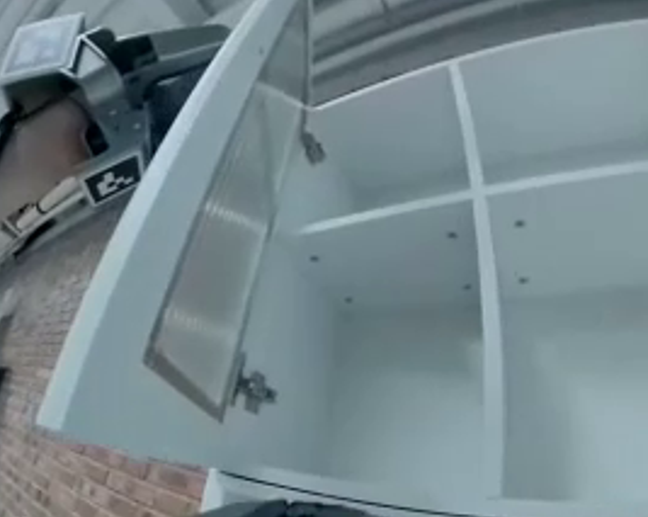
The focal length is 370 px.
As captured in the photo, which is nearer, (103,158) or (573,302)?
(103,158)

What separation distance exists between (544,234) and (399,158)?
1.294ft

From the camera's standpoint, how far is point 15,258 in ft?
9.206

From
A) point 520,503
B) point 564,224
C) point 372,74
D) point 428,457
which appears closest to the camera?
point 520,503

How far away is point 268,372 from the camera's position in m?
0.449

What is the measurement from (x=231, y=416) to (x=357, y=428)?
0.257 m

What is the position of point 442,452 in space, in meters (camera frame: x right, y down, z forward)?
(0.177, 0.272, 0.469)

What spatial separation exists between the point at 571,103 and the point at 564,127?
0.176 feet

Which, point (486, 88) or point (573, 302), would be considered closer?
point (573, 302)

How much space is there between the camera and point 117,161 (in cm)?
24.2

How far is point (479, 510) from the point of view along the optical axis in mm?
219

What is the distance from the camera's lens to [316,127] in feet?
2.376

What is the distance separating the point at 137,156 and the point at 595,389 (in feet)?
1.972

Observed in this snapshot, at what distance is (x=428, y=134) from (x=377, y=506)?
25.57 inches

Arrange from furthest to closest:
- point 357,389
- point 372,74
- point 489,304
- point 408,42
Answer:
point 372,74 > point 408,42 > point 357,389 > point 489,304

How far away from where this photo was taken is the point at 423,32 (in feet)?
3.618

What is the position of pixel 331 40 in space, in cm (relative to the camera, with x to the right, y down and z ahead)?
(3.4, -73.4, 117.5)

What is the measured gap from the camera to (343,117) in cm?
70.6

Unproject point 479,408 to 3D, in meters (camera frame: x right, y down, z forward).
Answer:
(0.230, 0.211, 0.484)

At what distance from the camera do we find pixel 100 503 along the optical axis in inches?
30.04

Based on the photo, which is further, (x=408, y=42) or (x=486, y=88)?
(x=408, y=42)

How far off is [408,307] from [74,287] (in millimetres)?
1742

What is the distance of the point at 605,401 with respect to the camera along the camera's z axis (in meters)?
0.415
